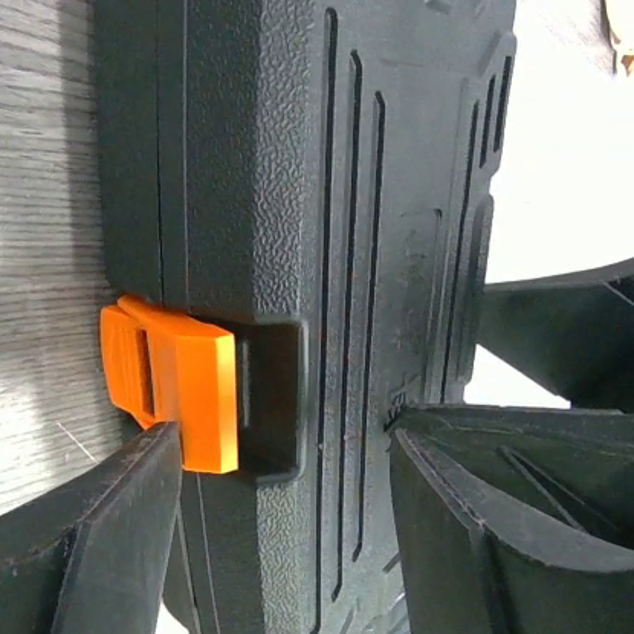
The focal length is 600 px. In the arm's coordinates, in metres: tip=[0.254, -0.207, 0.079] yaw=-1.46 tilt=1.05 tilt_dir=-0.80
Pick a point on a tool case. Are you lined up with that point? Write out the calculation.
Tool case: pixel (300, 152)
Going straight down, the gripper lands at: (270, 433)
Offset right in the picture ≈ 0.001 m
Offset up in the picture ≈ 0.067 m
Picture right, in the arm's axes = (cos(yaw), sin(yaw)) = (cos(-1.46), sin(-1.46)) = (0.111, -0.994)
Picture up, in the arm's axes = (-sin(yaw), cos(yaw)) = (0.994, 0.111)
Move = offset right · picture right + offset up · picture up = 0.001 · (0.111, -0.994) + 0.067 · (0.994, 0.111) = (0.067, 0.006) m
Goal = tip + move = (0.254, -0.207) + (0.067, 0.006) = (0.321, -0.201) m
Distance to move = √(0.067² + 0.006²) = 0.067 m
Lined up (within 0.02 m)? 0.067 ≥ 0.02, so no
